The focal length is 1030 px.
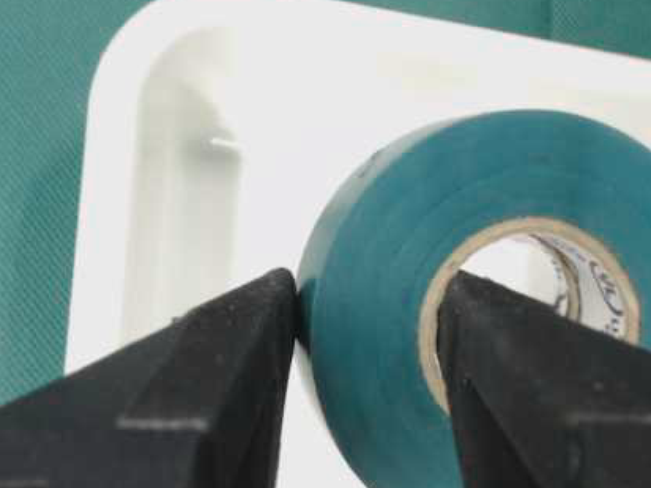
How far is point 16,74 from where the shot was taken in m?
0.246

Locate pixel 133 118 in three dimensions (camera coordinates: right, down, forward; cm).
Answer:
(-4.0, -2.6, 21.1)

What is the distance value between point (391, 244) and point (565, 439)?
72 millimetres

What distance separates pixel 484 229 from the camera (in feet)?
0.534

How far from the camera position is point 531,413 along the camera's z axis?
0.100m

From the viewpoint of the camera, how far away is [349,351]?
157mm

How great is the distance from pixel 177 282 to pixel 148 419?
6.16 inches

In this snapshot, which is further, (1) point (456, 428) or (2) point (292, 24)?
(2) point (292, 24)

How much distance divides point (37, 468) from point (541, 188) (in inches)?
4.10

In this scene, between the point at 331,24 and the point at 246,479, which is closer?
the point at 246,479

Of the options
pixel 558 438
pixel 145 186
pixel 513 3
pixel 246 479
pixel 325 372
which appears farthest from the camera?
pixel 513 3

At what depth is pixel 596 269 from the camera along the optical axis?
0.557ft

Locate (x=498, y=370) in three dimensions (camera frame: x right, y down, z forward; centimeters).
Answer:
(1.9, 1.4, 11.3)

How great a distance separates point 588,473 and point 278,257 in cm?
17.6

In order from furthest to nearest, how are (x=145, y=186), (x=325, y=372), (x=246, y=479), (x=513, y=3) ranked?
(x=513, y=3) → (x=145, y=186) → (x=325, y=372) → (x=246, y=479)

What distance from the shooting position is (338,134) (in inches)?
10.38

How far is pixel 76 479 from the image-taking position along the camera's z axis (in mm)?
80

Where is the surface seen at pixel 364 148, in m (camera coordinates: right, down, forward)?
(0.010, -0.025, 0.266)

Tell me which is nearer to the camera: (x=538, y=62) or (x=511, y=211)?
(x=511, y=211)

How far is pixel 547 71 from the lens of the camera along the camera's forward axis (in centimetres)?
24.9

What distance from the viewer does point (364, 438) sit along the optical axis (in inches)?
6.25

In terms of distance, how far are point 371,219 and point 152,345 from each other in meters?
0.053

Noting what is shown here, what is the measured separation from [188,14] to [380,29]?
0.045m
